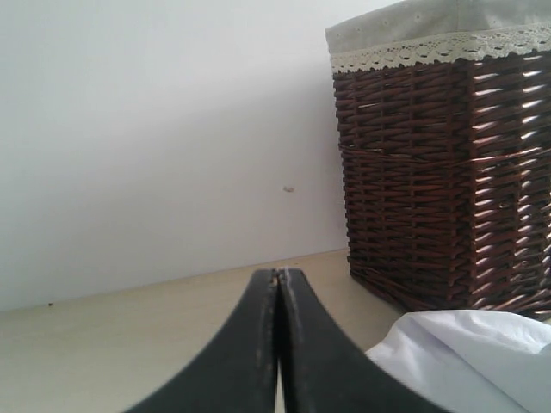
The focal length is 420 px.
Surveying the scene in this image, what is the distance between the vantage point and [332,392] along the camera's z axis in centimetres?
6.3

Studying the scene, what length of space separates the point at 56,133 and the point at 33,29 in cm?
14.2

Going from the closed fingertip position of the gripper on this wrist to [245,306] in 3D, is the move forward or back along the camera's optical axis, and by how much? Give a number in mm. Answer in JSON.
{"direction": "back", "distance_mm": 26}

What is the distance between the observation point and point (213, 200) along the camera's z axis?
68.5 cm

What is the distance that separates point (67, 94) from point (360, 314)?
505 mm

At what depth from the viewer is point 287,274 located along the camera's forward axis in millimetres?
113

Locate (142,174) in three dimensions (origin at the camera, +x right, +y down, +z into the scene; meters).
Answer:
(-0.202, -0.020, 0.654)

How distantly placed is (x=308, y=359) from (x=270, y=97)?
61.3cm

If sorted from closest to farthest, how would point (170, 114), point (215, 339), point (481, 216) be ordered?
point (215, 339) → point (481, 216) → point (170, 114)

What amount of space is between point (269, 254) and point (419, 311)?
0.294 metres

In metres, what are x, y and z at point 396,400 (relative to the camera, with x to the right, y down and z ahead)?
(0.017, 0.030, 0.061)

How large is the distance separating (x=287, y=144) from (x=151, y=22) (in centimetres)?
26.9

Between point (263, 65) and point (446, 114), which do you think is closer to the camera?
point (446, 114)

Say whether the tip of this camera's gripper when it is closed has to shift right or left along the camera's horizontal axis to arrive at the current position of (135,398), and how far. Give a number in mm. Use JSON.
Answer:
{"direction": "left", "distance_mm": 143}

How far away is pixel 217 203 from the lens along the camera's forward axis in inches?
27.05

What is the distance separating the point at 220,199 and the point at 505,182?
0.413 metres

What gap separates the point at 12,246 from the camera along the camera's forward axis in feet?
2.111

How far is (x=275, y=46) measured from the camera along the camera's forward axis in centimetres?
64.6

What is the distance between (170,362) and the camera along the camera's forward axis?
1.603 feet

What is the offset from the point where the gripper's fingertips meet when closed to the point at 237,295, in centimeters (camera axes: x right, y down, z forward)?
(-5.6, 12.8, 50.5)

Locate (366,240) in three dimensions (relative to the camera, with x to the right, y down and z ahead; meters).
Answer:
(0.128, 0.073, 0.586)

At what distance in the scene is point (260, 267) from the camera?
71.3 cm

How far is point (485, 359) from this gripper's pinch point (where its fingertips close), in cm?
33.0

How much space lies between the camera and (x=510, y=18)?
0.383 metres

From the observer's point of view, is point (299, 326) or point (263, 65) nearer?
point (299, 326)

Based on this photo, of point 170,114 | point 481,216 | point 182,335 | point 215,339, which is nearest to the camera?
point 215,339

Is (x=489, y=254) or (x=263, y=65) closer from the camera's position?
(x=489, y=254)
